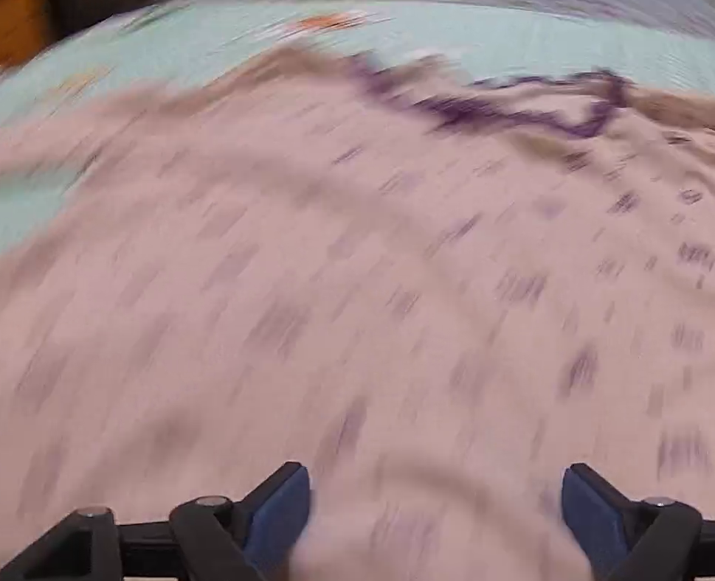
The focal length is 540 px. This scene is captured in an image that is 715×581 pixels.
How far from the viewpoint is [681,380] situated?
17.6 cm

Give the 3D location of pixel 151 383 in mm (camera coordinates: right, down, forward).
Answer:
(-79, 33, 199)

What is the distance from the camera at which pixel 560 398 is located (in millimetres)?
177

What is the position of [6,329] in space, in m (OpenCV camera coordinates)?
(-0.174, 0.014, 0.232)

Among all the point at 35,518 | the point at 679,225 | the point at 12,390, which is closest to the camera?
the point at 35,518

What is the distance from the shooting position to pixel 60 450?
0.179 meters

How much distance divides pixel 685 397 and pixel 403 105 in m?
0.289

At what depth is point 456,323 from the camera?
209mm

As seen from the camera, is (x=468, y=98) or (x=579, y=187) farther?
(x=468, y=98)

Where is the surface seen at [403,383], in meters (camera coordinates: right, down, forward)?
(0.016, 0.032, 0.188)

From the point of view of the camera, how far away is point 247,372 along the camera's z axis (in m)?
0.198

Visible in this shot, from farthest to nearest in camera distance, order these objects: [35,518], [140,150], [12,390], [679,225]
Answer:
[140,150] > [679,225] > [12,390] > [35,518]

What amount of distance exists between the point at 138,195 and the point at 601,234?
10.36 inches

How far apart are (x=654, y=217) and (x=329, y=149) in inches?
7.66

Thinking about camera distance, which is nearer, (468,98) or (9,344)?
(9,344)

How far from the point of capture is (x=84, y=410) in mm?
192

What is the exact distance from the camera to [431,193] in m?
0.283

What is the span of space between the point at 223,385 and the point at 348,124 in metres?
0.226

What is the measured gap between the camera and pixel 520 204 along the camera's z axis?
0.890ft

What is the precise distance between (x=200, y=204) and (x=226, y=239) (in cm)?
4.7

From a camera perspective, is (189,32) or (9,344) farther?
(189,32)

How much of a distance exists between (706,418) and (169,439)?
188 millimetres

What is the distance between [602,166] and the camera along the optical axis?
0.977 ft
